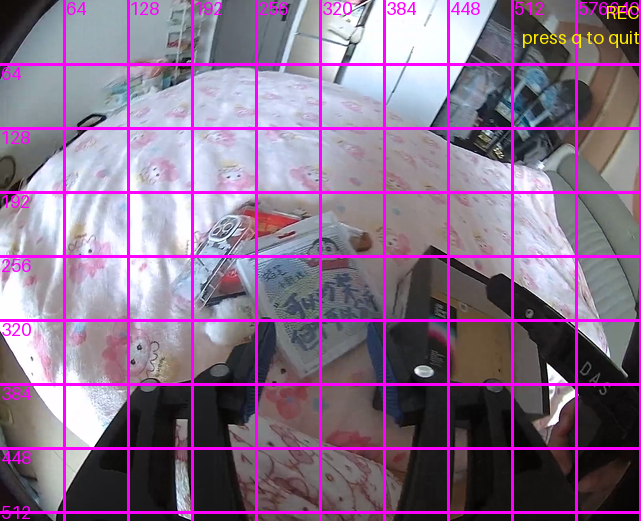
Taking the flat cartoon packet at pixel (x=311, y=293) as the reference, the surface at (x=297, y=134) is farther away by 10.8 in.
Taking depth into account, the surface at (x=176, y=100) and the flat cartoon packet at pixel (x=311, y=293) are 29.5 in apart.
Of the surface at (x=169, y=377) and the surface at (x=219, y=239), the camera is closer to the surface at (x=169, y=377).
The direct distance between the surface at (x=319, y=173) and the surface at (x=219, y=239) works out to 11.2 in.
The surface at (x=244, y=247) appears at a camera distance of 12.7 in.
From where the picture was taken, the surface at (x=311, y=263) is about 13.3 in away.
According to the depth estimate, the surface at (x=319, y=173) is 20.3 in from the camera.
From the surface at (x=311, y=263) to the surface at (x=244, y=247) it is 3.7 in.
